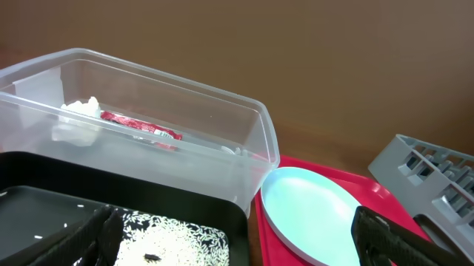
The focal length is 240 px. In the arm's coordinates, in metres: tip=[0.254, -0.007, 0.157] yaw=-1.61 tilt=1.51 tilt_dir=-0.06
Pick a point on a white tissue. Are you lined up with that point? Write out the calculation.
White tissue: pixel (72, 131)
Where the gripper would land if lowered vertically: below the picture
Error right in the picture ≈ -0.144 m
Error up in the picture ≈ 0.143 m
Picture right, in the arm's axes = (cos(yaw), sin(yaw)) = (cos(-1.61), sin(-1.61)) = (-0.039, -0.999)
Picture up, in the arm's axes = (-sin(yaw), cos(yaw)) = (0.999, -0.039)
Move = error right × picture right + error up × picture up = -0.144 × (-0.039, -0.999) + 0.143 × (0.999, -0.039) = (0.148, 0.138) m
Goal = tip + move = (0.254, -0.007) + (0.148, 0.138) = (0.402, 0.131) m
Distance to move = √(0.148² + 0.138²) = 0.202 m
Lined up (within 0.02 m)? 0.202 ≥ 0.02, so no
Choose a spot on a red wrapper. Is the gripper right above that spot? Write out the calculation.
Red wrapper: pixel (137, 123)
Where the gripper would land if lowered vertically: below the picture
Error right in the picture ≈ -0.126 m
Error up in the picture ≈ 0.295 m
Picture right, in the arm's axes = (cos(yaw), sin(yaw)) = (cos(-1.61), sin(-1.61)) = (-0.039, -0.999)
Picture up, in the arm's axes = (-sin(yaw), cos(yaw)) = (0.999, -0.039)
Move = error right × picture right + error up × picture up = -0.126 × (-0.039, -0.999) + 0.295 × (0.999, -0.039) = (0.300, 0.114) m
Goal = tip + move = (0.254, -0.007) + (0.300, 0.114) = (0.554, 0.107) m
Distance to move = √(0.300² + 0.114²) = 0.321 m
Lined up (within 0.02 m)? 0.321 ≥ 0.02, so no
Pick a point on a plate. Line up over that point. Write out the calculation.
Plate: pixel (309, 206)
Where the gripper would land if lowered vertically: below the picture
Error right in the picture ≈ 0.175 m
Error up in the picture ≈ 0.205 m
Picture right, in the arm's axes = (cos(yaw), sin(yaw)) = (cos(-1.61), sin(-1.61)) = (-0.039, -0.999)
Picture up, in the arm's axes = (-sin(yaw), cos(yaw)) = (0.999, -0.039)
Move = error right × picture right + error up × picture up = 0.175 × (-0.039, -0.999) + 0.205 × (0.999, -0.039) = (0.198, -0.183) m
Goal = tip + move = (0.254, -0.007) + (0.198, -0.183) = (0.452, -0.190) m
Distance to move = √(0.198² + (-0.183)²) = 0.270 m
Lined up before the move (within 0.02 m)? 0.270 ≥ 0.02, so no
